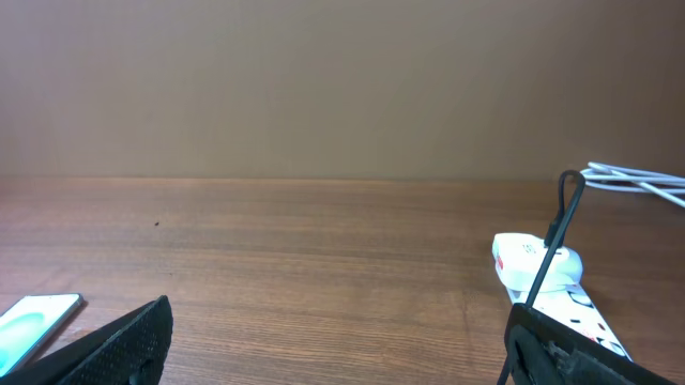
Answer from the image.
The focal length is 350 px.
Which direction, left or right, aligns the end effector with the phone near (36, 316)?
Should be left.
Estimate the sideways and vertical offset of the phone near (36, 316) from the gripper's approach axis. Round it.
Move 31cm to the left and 19cm down.
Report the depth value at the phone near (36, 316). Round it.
I'd say 35cm.
